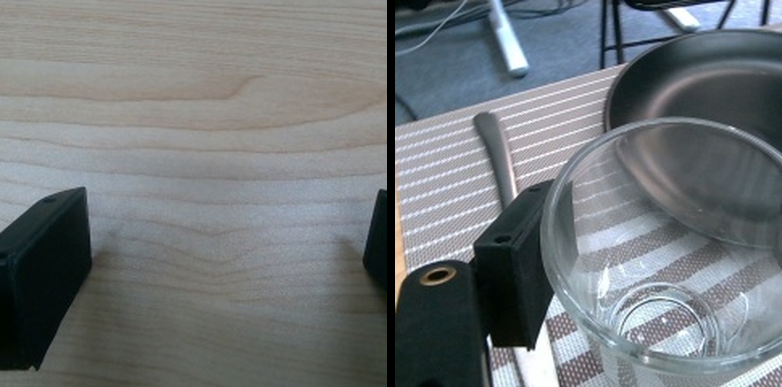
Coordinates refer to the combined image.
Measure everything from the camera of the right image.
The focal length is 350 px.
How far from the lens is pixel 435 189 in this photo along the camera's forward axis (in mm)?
243

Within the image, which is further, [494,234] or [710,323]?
[710,323]

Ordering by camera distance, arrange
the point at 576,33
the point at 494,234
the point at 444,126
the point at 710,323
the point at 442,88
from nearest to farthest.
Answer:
the point at 494,234 → the point at 710,323 → the point at 444,126 → the point at 442,88 → the point at 576,33

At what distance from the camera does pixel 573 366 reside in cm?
16.3

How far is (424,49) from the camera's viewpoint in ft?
5.144

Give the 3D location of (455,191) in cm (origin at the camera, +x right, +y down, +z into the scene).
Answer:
(-8.4, -0.2, 24.0)

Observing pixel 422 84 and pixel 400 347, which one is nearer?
pixel 400 347

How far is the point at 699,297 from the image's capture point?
0.150 metres

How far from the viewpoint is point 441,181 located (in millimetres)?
247

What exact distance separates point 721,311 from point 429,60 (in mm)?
1635

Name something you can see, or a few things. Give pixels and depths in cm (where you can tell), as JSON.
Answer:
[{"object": "striped placemat", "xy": [447, 186], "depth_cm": 24.3}, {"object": "knife", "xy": [498, 152], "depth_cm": 24.8}, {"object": "clear drinking glass", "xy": [689, 248]}]

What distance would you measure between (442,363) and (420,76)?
1.592 m

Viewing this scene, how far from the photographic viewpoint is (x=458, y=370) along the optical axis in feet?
0.168

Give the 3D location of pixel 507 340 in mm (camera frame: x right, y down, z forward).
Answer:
(-17, 32, 80)

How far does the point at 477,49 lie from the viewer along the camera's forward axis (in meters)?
1.520

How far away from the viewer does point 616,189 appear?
10.6 cm

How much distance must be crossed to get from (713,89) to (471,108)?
18.8cm

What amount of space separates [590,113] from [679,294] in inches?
6.38
